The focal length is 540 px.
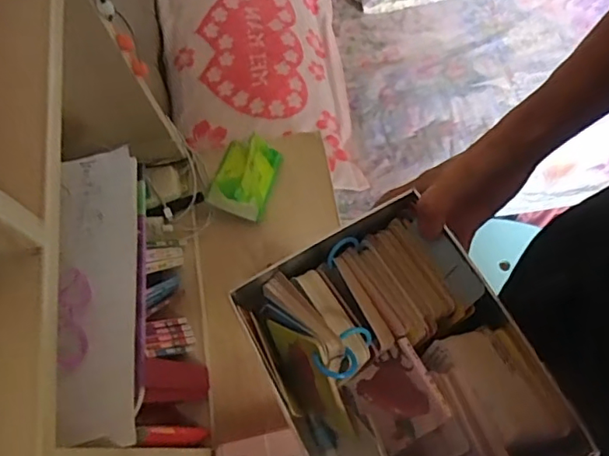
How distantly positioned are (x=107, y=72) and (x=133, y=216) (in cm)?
27.3

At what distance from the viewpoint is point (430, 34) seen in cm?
140.5

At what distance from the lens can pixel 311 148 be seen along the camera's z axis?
94.1 cm

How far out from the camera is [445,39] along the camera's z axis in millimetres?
1396

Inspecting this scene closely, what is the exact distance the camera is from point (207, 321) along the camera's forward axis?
79.6cm

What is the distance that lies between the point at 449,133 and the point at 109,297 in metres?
0.965

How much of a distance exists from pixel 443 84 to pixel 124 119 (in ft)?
2.755

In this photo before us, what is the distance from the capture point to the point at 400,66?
1.359 metres

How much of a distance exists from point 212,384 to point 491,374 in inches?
17.96

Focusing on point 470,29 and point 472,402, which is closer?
point 472,402

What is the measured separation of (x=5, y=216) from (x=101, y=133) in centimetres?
46.2

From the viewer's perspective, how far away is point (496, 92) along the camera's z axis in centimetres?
132.7

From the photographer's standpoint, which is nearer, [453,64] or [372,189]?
[372,189]

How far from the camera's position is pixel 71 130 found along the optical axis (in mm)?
745

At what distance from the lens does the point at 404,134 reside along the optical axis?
126.5 cm

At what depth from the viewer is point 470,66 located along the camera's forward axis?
1.348 m

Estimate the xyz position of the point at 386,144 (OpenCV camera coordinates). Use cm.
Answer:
(19.3, -20.0, 125.8)

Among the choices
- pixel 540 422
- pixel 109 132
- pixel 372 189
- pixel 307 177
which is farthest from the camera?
pixel 372 189

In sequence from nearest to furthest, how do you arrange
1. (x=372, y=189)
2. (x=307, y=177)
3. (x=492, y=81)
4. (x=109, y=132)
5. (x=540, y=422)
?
(x=540, y=422), (x=109, y=132), (x=307, y=177), (x=372, y=189), (x=492, y=81)

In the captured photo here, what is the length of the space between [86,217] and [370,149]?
31.99 inches

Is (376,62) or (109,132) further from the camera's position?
(376,62)

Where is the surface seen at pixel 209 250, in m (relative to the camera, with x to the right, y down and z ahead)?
(-0.147, 0.034, 0.859)

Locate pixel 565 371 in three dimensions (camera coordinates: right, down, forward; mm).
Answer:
(246, 134, 503)
